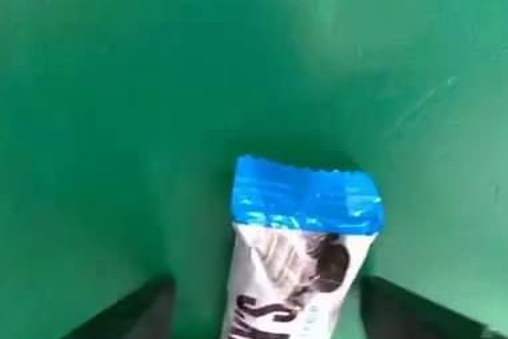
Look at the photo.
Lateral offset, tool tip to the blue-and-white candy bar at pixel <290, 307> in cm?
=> right: 0.2 cm
